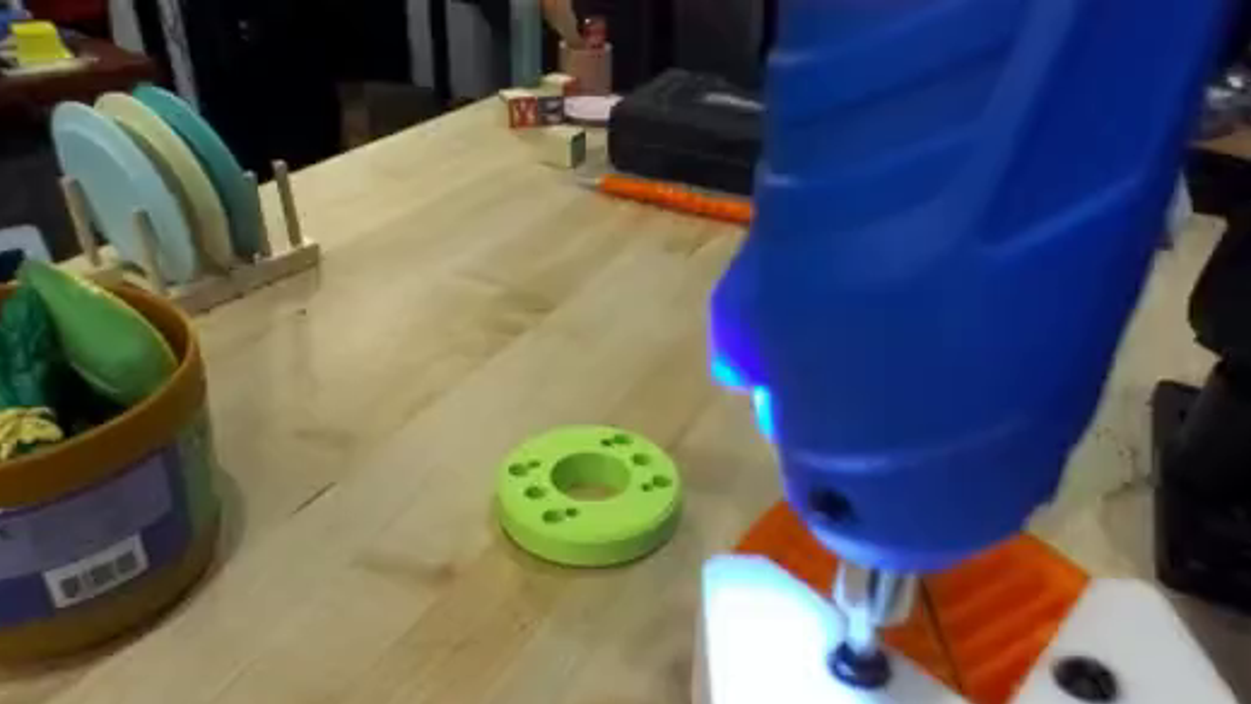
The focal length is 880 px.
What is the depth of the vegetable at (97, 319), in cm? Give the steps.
Real size: about 3.0 cm
Edge pixels: (64, 354), (120, 297)
Size in the image = sqrt((120 - 64)^2 + (354 - 297)^2) = 80 px
Depth = focal length * real size / size in the image = 880 * 3.0 / 80 = 33.0 cm
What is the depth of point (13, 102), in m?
1.266
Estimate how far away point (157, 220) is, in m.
0.522
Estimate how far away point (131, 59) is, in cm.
141.0
